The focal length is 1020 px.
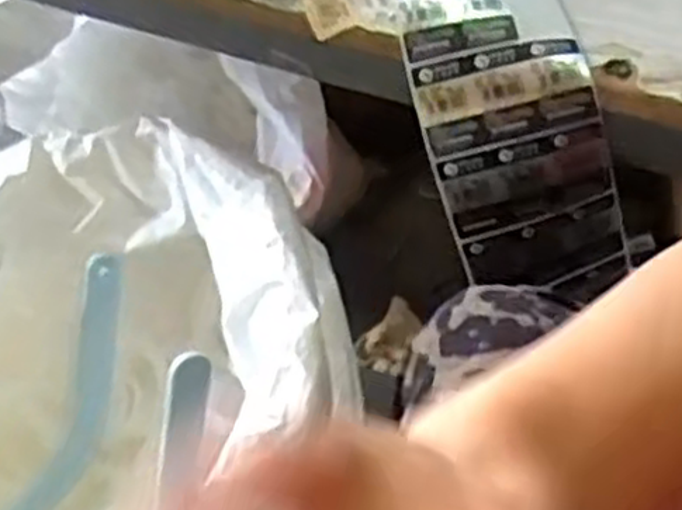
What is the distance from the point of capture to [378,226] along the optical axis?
1294 millimetres

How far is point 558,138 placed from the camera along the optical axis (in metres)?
0.562

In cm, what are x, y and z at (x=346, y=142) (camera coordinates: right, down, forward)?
(0.8, -14.2, 127.7)

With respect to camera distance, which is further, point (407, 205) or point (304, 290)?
point (407, 205)

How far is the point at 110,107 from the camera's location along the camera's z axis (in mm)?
1183

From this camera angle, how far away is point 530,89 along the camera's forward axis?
55.8 cm

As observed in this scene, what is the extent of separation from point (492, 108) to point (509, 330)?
0.148 metres

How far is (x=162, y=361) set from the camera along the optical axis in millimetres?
670

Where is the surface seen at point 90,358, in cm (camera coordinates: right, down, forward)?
(-15.3, 6.3, 65.4)

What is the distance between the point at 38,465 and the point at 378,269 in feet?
2.112

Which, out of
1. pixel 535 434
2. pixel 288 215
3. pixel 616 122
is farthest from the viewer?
pixel 288 215

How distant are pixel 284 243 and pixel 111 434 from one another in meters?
0.186

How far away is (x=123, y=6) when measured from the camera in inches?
25.29

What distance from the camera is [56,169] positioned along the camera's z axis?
2.142ft

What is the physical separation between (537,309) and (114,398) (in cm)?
31.3

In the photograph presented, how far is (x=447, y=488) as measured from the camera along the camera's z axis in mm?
183

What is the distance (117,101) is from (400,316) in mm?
429

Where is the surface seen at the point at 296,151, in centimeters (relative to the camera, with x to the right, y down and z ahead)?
(-4.1, -9.7, 94.0)

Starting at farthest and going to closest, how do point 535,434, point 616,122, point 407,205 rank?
point 407,205, point 616,122, point 535,434

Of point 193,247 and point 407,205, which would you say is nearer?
point 193,247

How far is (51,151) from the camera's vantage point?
0.655m

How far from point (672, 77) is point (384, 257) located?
73.6cm

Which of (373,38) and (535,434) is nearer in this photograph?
(535,434)
